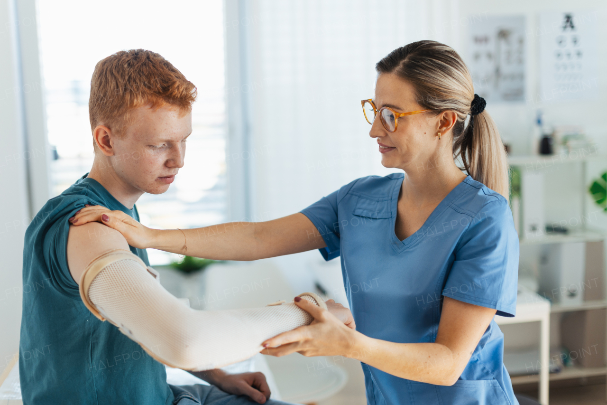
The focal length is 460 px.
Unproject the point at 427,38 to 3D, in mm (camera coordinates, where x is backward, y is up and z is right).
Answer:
(-2580, 919, 698)

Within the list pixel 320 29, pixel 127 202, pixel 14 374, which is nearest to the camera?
pixel 127 202

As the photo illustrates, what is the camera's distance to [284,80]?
2510mm

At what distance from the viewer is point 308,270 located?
270 cm

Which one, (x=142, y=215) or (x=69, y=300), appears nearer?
(x=69, y=300)

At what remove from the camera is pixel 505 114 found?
266 cm

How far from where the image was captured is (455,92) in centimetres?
109

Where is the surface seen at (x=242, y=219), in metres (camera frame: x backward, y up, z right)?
(-2.84, -0.10, -0.38)

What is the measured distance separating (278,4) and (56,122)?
4.59 feet

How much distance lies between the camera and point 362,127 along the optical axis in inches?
102

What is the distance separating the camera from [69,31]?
2.55 m

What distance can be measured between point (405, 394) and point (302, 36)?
1943mm

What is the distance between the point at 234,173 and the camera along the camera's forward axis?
279cm

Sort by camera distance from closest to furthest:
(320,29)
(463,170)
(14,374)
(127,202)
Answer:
(127,202), (463,170), (14,374), (320,29)

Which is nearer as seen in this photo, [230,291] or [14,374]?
[14,374]

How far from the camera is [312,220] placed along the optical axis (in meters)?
1.31

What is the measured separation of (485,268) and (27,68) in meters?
2.55

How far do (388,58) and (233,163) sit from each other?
1.74 meters

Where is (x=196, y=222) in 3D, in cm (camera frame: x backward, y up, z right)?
(-279, -12, -65)

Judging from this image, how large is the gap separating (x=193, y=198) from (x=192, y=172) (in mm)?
163

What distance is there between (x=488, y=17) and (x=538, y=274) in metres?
1.52

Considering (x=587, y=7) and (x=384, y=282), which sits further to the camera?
(x=587, y=7)

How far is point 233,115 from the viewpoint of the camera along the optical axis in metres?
2.70
